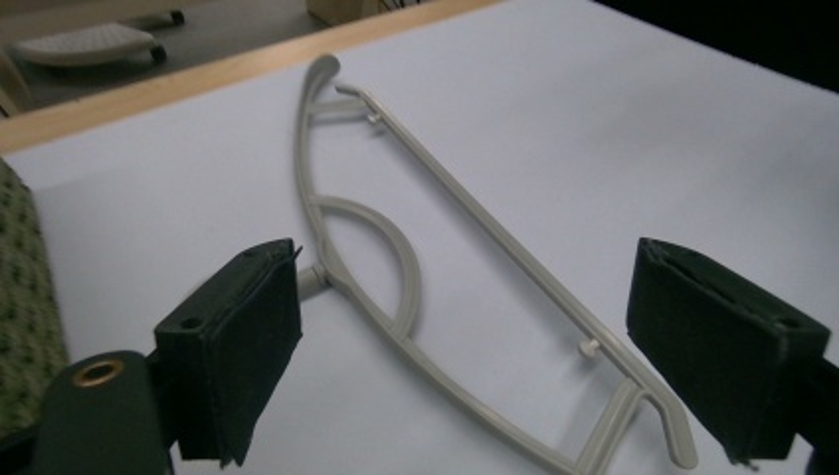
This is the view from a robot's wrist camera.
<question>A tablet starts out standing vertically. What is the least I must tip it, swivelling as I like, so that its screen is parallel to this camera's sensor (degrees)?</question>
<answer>49°</answer>
